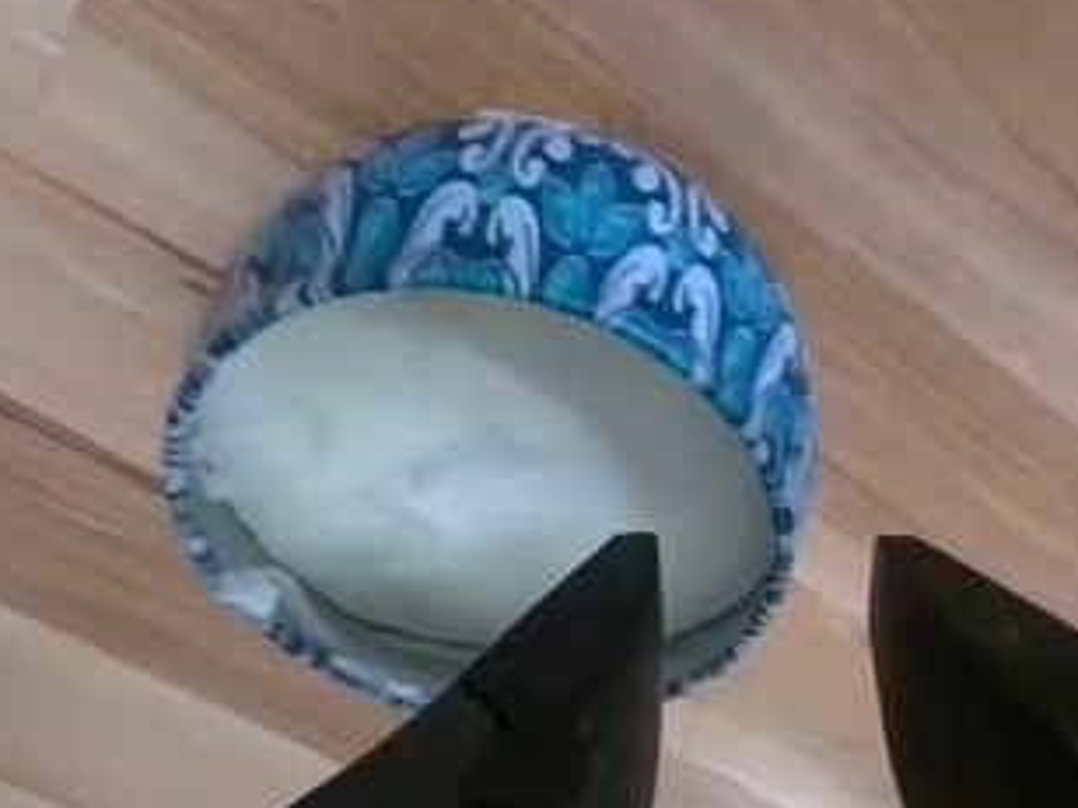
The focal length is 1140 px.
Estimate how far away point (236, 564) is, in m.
0.119
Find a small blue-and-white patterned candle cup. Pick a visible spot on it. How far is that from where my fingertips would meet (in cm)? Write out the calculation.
Where the fingertips would meet: pixel (788, 580), depth ≈ 10.9 cm
Small blue-and-white patterned candle cup: pixel (495, 383), depth ≈ 11.1 cm
Forward = object depth - fingertip depth = 11.1 - 10.9 = 0.2 cm
Right of the fingertips ≈ -2.8 cm
Down from the fingertips ≈ -1.9 cm
Distance = √(forward² + right² + down²) = √(0.2² + (-2.8)² + (-1.9)²) = 3.4 cm
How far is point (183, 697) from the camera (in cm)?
20.2
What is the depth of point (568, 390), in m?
0.112
